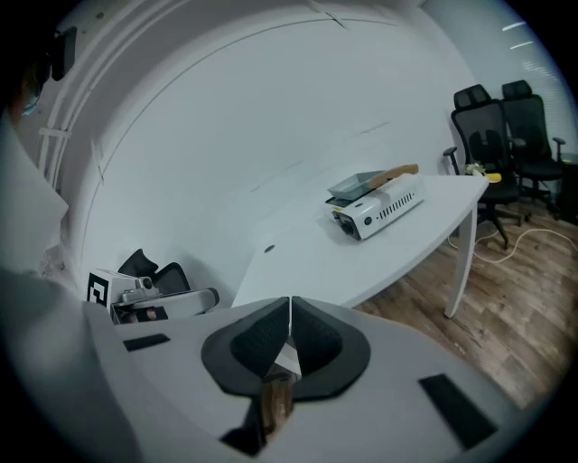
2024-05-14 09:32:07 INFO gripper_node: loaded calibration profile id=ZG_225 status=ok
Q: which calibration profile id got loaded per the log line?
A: The loaded calibration profile id is ZG_225.
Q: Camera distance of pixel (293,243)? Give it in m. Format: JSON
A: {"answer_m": 0.588}
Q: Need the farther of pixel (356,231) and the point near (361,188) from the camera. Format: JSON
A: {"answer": "point near (361,188)"}
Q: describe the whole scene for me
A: A wide fisheye view of a room with a white table against a white wall, and a white appliance with a clear container and something brown on top of it. Black office chairs stand on a wood-look floor to the right, and dark gripper fingers are in the foreground. Some more items, including one with a black-and-white square marker, sit at the lower left.
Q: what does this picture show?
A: A gripper's view of a white table with a white vented appliance on it, in a room with black office chairs.
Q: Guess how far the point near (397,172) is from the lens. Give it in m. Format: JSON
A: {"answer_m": 0.239}
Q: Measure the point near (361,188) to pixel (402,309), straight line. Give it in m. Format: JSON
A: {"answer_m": 0.883}
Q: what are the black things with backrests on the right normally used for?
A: sitting on
